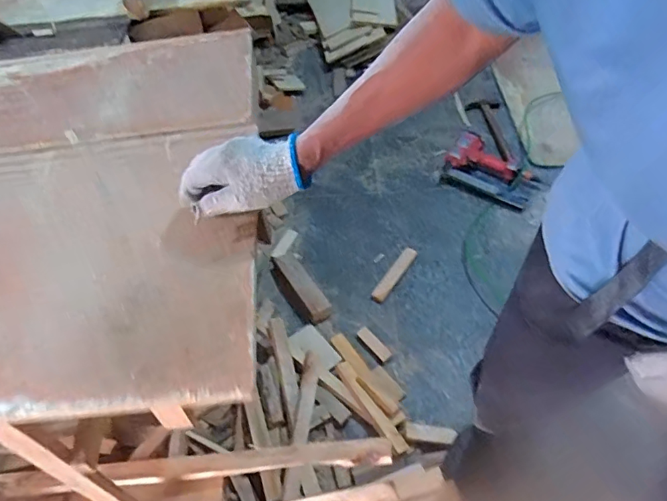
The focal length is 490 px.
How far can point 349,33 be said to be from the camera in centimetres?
202.7

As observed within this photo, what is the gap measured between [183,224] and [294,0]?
2.093m

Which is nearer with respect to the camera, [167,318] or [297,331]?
[167,318]

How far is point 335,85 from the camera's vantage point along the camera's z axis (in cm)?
196.1

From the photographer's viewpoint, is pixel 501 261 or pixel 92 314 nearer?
pixel 92 314

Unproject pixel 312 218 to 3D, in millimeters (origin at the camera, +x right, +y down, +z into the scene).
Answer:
(-69, -106, 1605)

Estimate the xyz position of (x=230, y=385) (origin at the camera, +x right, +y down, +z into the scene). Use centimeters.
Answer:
(-9.8, 12.8, 46.9)

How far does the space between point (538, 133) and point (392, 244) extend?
0.695 metres

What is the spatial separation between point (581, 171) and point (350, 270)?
1043mm

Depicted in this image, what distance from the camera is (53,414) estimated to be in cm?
46.5

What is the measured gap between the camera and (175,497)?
957mm

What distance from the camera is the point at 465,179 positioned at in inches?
66.22

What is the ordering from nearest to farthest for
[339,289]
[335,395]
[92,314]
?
1. [92,314]
2. [335,395]
3. [339,289]

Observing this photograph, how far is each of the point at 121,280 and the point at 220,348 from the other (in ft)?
0.480

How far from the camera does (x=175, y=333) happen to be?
516mm

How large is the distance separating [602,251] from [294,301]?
1037mm

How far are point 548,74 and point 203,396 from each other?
74.68 inches

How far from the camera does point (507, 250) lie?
1.542 metres

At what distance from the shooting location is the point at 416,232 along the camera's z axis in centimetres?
159.9

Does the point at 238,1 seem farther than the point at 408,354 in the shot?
No

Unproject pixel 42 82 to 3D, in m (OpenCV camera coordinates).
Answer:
(-0.478, -0.276, 0.810)

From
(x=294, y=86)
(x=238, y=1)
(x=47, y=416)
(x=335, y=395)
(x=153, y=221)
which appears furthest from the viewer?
(x=294, y=86)

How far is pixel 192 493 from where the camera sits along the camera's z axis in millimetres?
961
